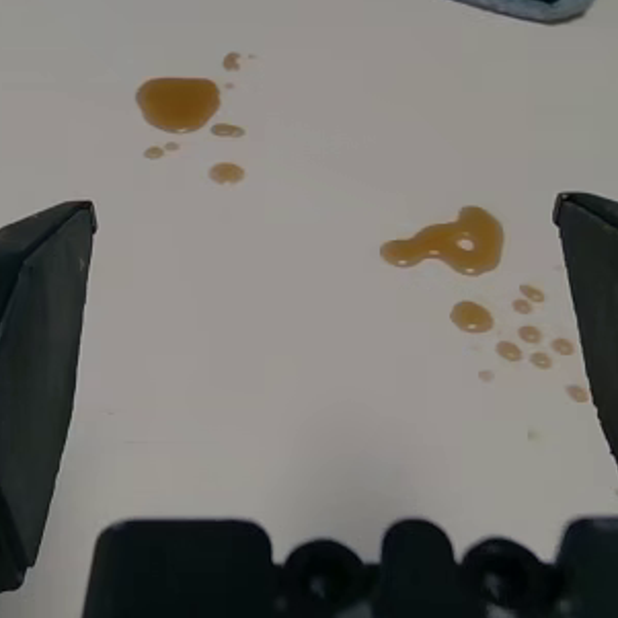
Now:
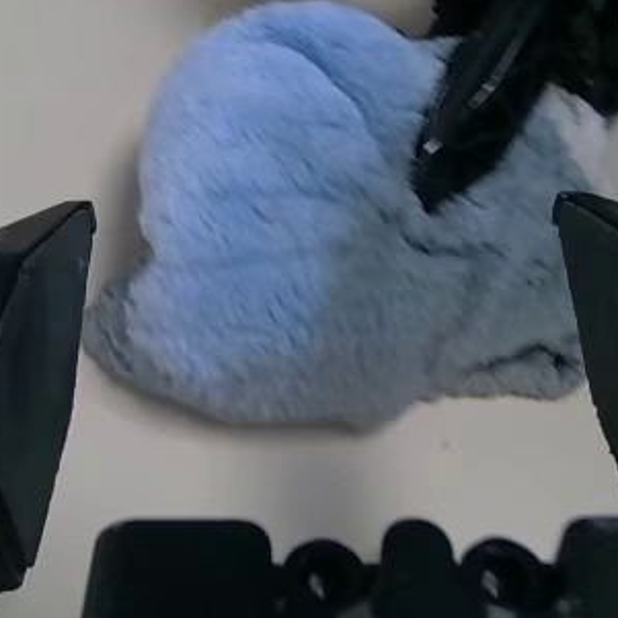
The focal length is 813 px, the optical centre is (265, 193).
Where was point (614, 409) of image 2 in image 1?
on the gripper
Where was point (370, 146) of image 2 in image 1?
moved
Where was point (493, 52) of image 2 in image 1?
moved
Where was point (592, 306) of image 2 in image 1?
on the gripper
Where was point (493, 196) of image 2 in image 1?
out of view
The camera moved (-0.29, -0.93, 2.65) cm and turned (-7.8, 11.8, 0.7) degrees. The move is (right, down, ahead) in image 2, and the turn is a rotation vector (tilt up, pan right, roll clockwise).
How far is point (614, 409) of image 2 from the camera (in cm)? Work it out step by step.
Match in image 1: it moves with the camera, so can't triangulate
Depth: about 10.2 cm
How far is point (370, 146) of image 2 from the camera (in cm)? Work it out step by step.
Match in image 1: it moved, so can't triangulate
Depth: about 19.5 cm
